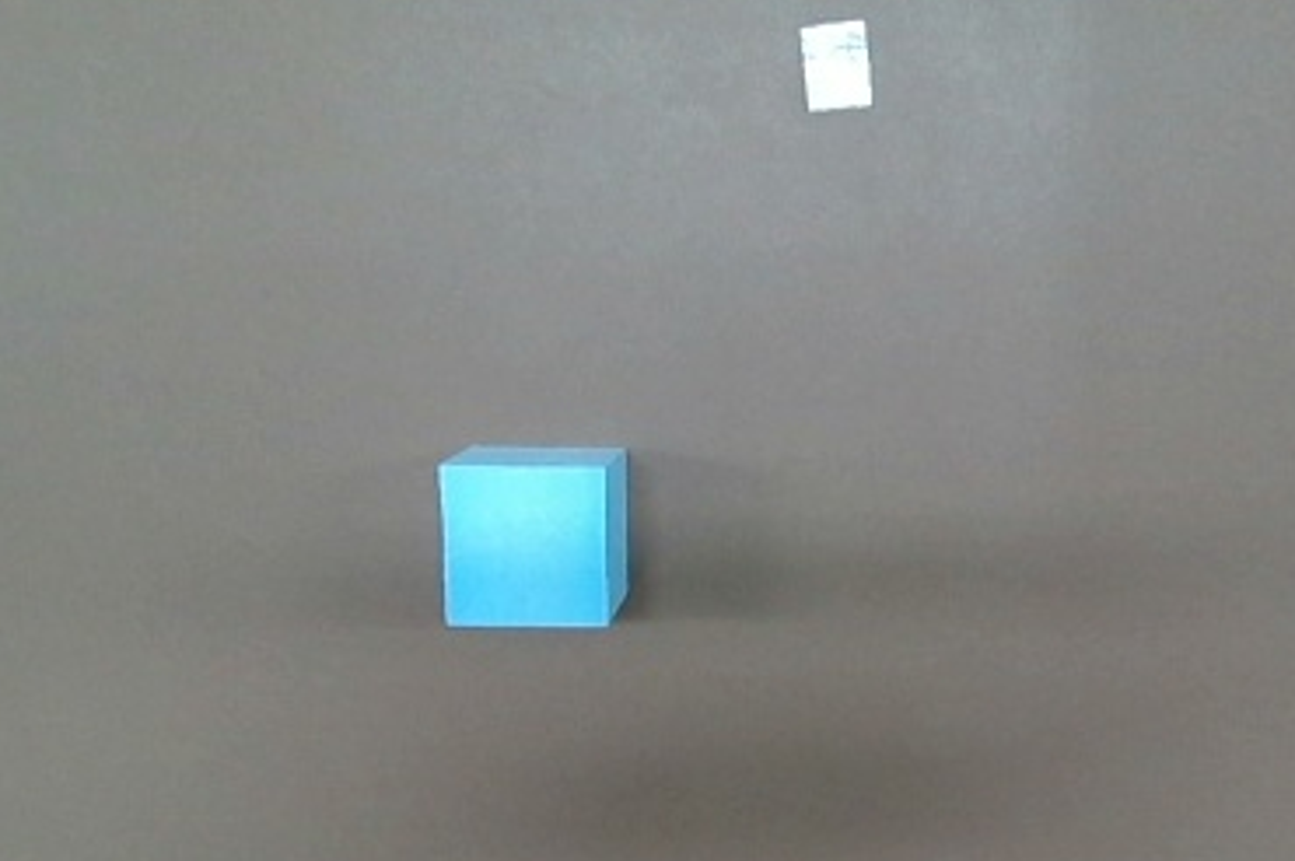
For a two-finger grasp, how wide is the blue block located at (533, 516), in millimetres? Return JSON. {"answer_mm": 65}
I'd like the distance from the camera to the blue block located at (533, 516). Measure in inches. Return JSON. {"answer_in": 19.3}
